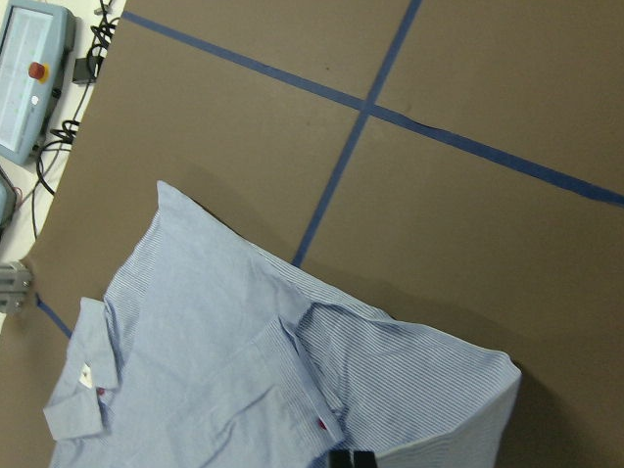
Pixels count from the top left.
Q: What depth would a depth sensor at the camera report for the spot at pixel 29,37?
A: 85.6 cm.
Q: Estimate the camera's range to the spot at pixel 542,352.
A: 31.9 cm.
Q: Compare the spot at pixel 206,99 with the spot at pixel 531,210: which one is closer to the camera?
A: The spot at pixel 531,210.
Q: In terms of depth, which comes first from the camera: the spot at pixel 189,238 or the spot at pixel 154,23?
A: The spot at pixel 189,238.
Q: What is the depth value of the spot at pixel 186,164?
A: 51.4 cm.
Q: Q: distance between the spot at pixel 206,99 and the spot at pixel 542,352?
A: 41.3 cm.
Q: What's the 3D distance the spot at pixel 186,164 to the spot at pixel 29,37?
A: 59.9 cm.
